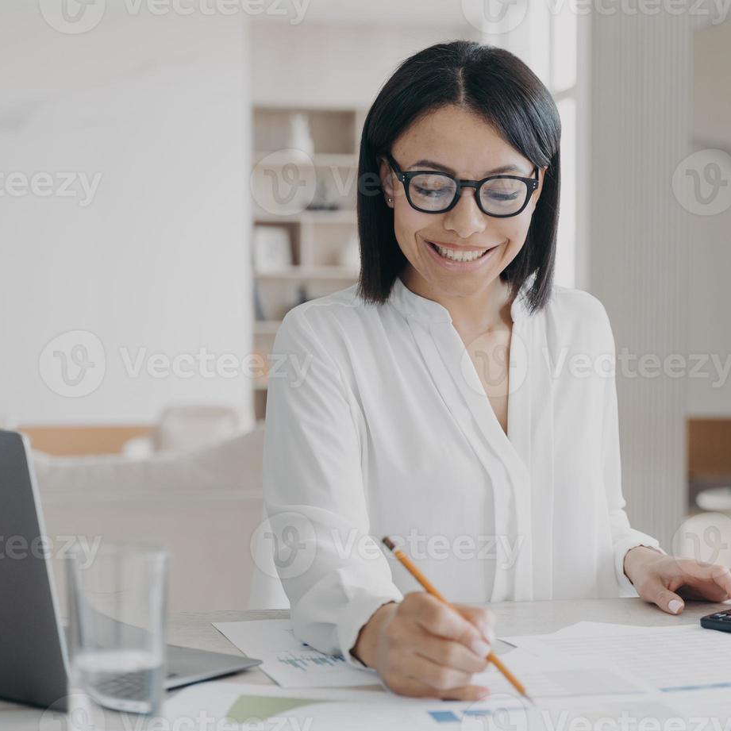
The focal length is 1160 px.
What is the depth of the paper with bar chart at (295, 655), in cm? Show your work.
Edge pixels: (212, 624), (379, 684)
True span ≈ 17.7 cm
Span in pixels = √((379 − 212)² + (684 − 624)²) = 177 px
Depth = focal length × true span / span in pixels = 1160 × 17.7 / 177 = 116.0 cm
